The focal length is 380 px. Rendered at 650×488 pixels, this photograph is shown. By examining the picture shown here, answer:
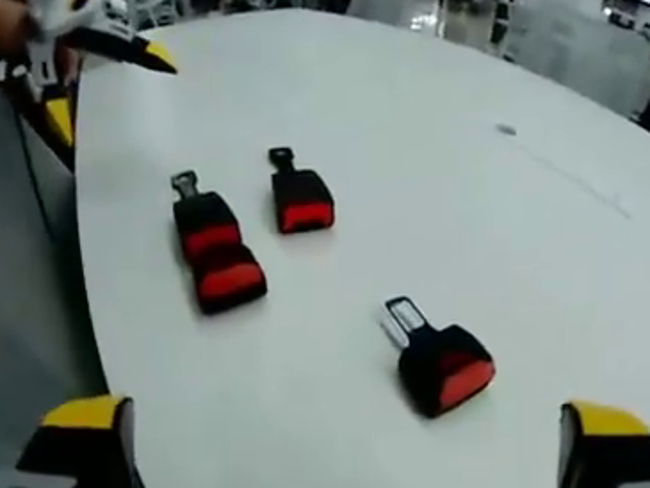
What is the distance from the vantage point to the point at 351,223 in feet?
1.131

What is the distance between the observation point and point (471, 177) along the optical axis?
41.8 cm

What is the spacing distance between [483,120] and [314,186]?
15.51 inches

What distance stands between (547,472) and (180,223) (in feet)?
1.058

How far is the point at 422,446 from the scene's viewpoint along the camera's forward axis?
0.191 m

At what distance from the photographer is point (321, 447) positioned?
7.52 inches

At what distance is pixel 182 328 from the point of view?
0.250 meters

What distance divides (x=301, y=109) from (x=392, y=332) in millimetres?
418

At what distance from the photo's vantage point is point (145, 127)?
1.695 feet

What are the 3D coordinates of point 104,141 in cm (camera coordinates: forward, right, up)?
(48.4, -33.4, 15.4)

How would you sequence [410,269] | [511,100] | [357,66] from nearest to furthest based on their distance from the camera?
1. [410,269]
2. [511,100]
3. [357,66]

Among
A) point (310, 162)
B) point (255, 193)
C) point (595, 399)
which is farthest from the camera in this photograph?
point (310, 162)

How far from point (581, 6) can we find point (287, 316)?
5.198m

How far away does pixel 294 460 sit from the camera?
0.607 feet

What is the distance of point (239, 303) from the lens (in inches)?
10.49

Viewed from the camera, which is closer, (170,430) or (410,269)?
(170,430)

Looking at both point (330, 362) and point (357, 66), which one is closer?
point (330, 362)

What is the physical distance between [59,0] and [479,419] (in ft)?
1.622

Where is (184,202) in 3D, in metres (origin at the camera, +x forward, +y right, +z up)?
(0.318, -0.125, 0.037)

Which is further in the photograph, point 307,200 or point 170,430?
point 307,200

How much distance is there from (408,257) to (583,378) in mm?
177

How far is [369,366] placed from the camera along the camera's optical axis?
234 mm

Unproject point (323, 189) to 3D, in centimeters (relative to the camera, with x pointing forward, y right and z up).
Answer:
(33.2, -0.2, 4.8)
